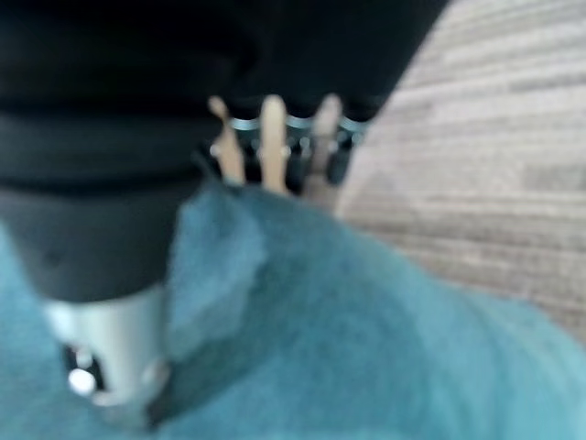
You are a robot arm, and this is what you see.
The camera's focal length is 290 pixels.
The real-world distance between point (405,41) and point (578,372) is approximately 11.7 cm.
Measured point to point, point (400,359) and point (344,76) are 7.3 cm apart.
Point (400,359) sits 6.4 cm from the camera.
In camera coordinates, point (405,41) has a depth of 7.1 cm.
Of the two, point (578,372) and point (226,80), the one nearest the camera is point (226,80).
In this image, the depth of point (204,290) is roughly 7.7 cm.
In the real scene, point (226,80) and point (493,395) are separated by 9.1 cm, point to point.
